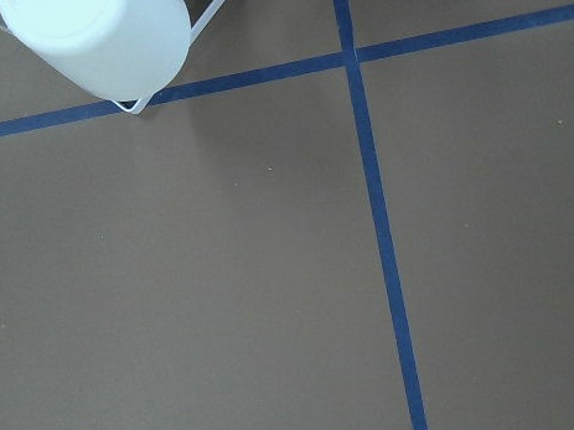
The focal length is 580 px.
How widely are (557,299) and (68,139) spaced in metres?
0.354

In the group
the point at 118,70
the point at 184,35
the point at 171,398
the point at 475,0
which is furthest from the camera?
the point at 171,398

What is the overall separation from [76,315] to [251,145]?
0.175 meters

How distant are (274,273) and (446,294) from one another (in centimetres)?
11.8

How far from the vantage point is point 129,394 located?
16.25 inches

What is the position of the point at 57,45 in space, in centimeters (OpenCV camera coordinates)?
(-9.7, -7.2, 24.0)

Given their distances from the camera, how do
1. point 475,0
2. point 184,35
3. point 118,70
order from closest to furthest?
1. point 118,70
2. point 184,35
3. point 475,0

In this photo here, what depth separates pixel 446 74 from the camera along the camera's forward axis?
38.8 cm

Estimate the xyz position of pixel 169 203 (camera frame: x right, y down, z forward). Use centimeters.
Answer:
(-8.3, -0.8, 40.4)

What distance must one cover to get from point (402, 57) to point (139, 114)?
0.609 feet

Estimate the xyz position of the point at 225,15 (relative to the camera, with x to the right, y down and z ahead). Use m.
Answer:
(-0.043, -0.138, 0.396)

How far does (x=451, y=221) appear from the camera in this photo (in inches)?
15.45

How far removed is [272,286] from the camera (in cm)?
40.2

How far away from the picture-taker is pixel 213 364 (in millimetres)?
408

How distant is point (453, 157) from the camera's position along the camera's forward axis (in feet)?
1.281

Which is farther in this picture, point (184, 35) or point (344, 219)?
point (344, 219)

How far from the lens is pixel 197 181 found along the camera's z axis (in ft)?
1.320

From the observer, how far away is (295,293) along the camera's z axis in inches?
15.81

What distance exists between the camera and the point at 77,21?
0.239m

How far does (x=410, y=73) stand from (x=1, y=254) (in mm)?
317

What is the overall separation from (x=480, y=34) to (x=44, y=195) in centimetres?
32.2

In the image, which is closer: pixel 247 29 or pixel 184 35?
pixel 184 35
